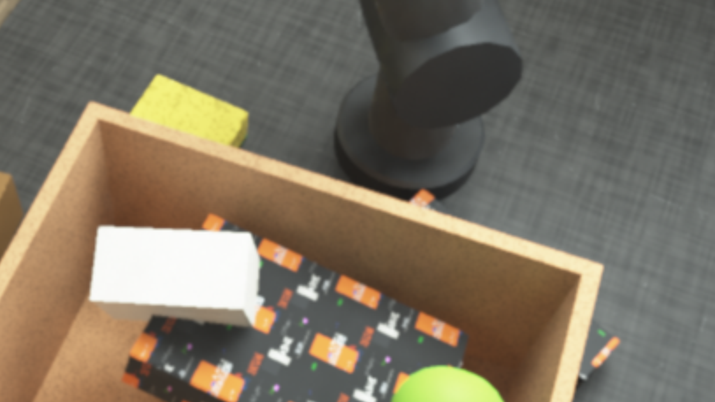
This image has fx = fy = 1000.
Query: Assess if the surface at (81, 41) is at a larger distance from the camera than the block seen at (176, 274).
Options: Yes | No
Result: Yes
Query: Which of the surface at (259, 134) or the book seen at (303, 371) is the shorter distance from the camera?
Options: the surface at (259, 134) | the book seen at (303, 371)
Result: the book seen at (303, 371)
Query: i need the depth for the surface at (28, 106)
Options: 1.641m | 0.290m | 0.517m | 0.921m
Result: 0.921m
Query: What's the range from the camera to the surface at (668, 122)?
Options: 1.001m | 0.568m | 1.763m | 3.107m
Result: 1.001m
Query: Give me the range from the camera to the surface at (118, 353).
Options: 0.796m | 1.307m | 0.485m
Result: 0.796m
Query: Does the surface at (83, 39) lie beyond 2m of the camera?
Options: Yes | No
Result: No
